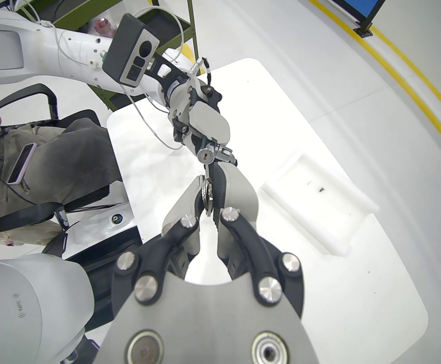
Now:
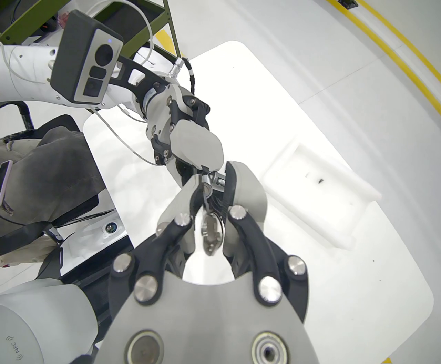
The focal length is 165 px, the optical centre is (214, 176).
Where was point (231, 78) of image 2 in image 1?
[246, 90]
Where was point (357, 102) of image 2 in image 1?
[365, 125]
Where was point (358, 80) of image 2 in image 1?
[367, 104]
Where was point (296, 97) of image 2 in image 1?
[305, 115]
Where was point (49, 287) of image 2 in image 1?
[56, 260]
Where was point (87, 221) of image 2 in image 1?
[94, 211]
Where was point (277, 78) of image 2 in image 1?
[288, 96]
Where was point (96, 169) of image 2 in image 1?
[114, 160]
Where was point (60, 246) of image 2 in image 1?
[65, 232]
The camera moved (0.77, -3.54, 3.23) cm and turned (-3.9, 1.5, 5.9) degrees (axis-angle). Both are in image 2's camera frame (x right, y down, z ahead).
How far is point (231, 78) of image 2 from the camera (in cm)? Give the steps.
In image 1: (246, 90)
Lens distortion: small
Without the rotation = (246, 90) rotated by (3.9, -1.5, -5.9) degrees = (233, 73)
Disparity in y = 73 − 78 = -5 px, too small to triangulate
Depth ≈ 51.1 cm
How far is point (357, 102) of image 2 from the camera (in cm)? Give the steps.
In image 1: (365, 125)
Lens distortion: too large to triangulate
Depth ≈ 113.9 cm
